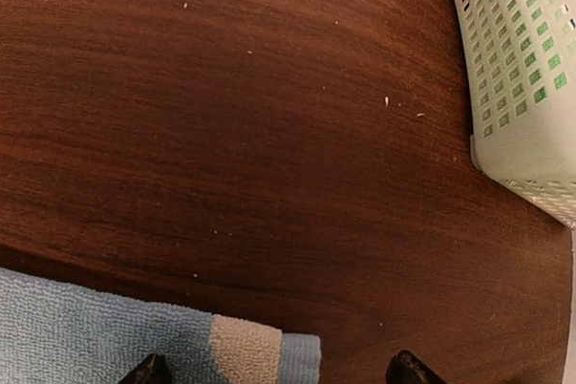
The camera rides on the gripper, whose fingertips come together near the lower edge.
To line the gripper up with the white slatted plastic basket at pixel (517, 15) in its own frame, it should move 128 millimeters to the right and 129 millimeters up.
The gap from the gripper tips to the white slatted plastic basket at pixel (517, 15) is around 201 millimeters.
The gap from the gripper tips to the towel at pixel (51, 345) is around 75 millimeters.
